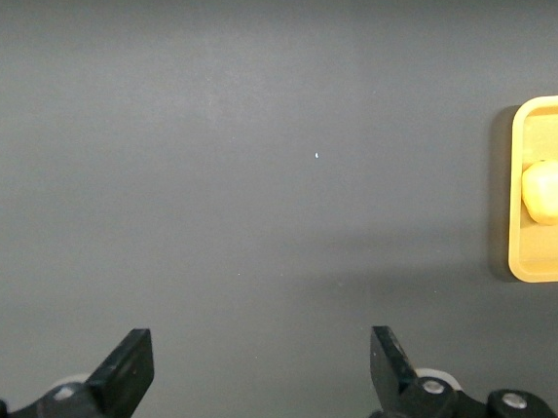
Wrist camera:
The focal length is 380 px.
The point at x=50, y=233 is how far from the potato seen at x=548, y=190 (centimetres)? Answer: 73.5 centimetres
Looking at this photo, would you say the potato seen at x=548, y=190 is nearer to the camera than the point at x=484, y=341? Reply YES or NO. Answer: YES
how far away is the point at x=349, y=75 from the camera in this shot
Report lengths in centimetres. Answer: 53.4 centimetres
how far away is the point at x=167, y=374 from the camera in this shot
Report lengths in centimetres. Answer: 63.5 centimetres
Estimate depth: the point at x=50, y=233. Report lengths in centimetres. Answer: 60.4 centimetres
